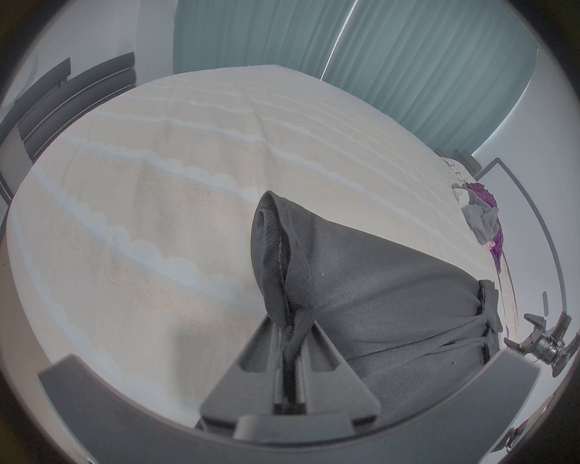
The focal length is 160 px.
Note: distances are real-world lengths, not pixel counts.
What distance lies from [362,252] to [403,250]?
0.209 ft

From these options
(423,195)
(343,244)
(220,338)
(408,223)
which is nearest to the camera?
(220,338)

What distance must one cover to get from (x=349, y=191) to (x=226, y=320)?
0.169m

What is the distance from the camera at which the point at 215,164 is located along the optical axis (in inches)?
5.16

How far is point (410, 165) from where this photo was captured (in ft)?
1.070

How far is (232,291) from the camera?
8.6 cm

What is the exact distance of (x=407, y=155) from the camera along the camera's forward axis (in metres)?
0.374

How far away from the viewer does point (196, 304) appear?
74mm

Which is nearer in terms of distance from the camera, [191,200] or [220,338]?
[220,338]

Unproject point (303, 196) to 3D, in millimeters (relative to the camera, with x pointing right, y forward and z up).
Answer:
(13, 144, 33)

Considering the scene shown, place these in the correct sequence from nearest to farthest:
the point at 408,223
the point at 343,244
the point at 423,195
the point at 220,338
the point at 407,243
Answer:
the point at 220,338
the point at 343,244
the point at 407,243
the point at 408,223
the point at 423,195

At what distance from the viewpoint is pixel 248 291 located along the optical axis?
0.089 m

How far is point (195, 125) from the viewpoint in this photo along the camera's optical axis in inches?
6.07

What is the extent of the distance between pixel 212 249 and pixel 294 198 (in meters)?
0.081

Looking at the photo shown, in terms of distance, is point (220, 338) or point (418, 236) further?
point (418, 236)

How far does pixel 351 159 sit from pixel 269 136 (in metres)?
0.124

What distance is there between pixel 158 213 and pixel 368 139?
1.321 feet

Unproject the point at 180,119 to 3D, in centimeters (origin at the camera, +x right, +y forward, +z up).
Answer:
(-14.6, 15.5, 15.2)

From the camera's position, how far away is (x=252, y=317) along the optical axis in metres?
0.081

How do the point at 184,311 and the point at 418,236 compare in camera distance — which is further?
the point at 418,236

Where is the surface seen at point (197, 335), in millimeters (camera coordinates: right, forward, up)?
(-49, 66, -55)

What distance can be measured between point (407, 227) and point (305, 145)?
0.176m

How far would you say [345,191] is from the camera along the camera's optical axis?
169 millimetres
